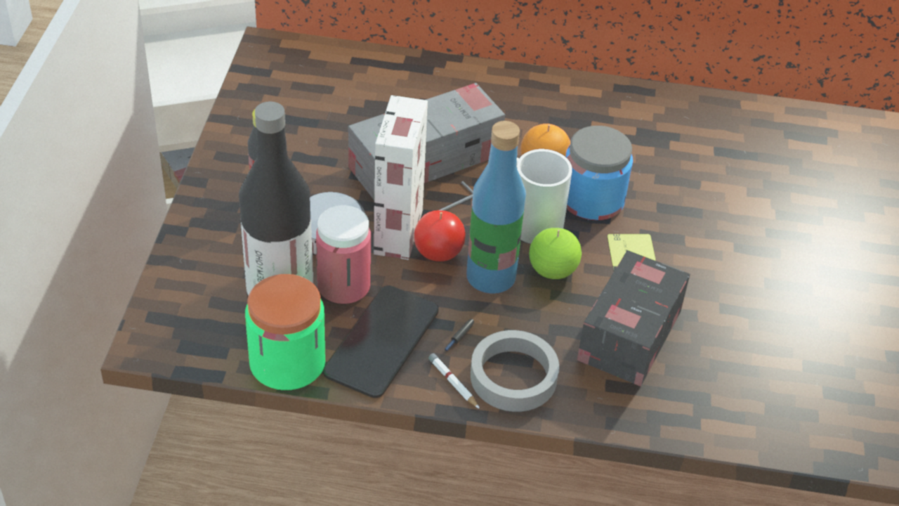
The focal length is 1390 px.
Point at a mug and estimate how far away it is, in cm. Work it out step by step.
Pixel: (543, 191)
Edge pixels: (543, 150), (547, 228)
Apparent size = √((547 - 543)² + (228 - 150)²) = 78 px
Real size ≈ 9.6 cm
Depth = focal length × real size / apparent size = 1390 × 9.6 / 78 = 171.1 cm
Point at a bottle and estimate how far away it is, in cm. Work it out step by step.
Pixel: (274, 206)
Edge pixels: (240, 202), (310, 196)
Apparent size = √((310 - 240)² + (202 - 196)²) = 70 px
Real size ≈ 7.4 cm
Depth = focal length × real size / apparent size = 1390 × 7.4 / 70 = 146.9 cm
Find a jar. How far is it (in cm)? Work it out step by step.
Pixel: (598, 172)
Edge pixels: (599, 126), (599, 219)
Apparent size = 219 - 126 = 93 px
Real size ≈ 11.6 cm
Depth = focal length × real size / apparent size = 1390 × 11.6 / 93 = 173.4 cm
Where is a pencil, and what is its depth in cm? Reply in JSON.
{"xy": [452, 379], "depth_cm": 155.2}
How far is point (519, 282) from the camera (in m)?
1.67
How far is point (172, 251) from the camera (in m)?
1.68
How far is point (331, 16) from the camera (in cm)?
206.9
